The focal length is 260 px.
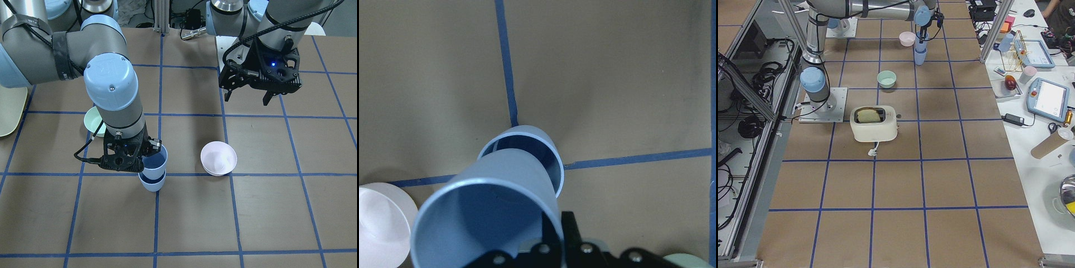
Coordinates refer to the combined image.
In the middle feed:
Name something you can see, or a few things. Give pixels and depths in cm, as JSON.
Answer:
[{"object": "held cup", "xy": [487, 218], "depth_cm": 21.8}]

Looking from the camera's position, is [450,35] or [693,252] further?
[693,252]

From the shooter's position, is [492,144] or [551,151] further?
[551,151]

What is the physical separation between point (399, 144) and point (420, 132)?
3.5 cm

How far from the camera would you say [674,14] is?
29.3cm

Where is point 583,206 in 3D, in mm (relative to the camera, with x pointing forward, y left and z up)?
(345, -60, -96)

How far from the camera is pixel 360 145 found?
0.34 meters

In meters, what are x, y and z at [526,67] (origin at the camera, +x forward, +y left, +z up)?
(0.313, 0.015, 0.081)

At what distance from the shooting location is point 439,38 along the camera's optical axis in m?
0.31

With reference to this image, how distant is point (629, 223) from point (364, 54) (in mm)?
403

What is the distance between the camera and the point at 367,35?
0.32m

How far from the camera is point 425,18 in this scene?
30.8 cm

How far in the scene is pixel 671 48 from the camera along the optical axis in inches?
11.83

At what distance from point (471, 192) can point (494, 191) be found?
0.03 meters

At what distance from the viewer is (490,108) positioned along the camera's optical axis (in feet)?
1.07

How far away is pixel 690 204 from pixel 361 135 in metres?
0.44

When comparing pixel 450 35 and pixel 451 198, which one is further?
pixel 450 35

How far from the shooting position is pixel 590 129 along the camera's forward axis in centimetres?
32.4
